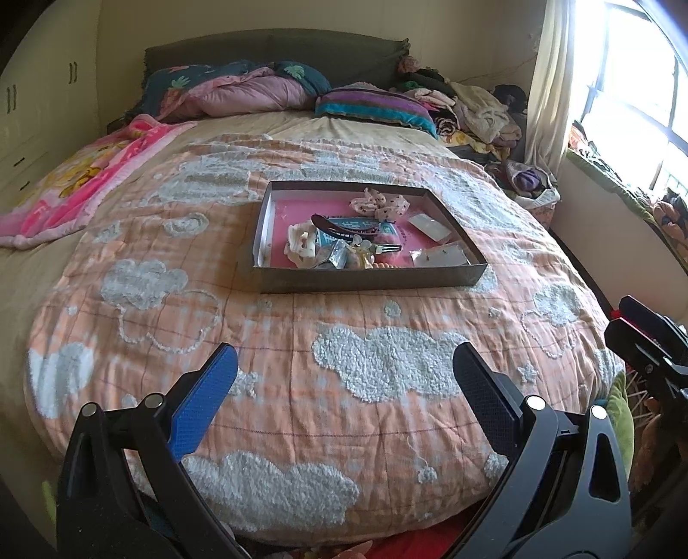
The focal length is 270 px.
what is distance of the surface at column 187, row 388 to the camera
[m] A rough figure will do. 0.07 metres.
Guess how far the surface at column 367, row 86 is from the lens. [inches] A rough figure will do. 50 inches.
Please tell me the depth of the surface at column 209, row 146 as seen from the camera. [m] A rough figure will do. 0.62 metres.
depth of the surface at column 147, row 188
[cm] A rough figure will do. 46 centimetres.
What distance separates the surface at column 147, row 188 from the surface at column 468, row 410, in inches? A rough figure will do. 28 inches.
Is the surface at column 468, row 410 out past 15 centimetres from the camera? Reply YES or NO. YES.
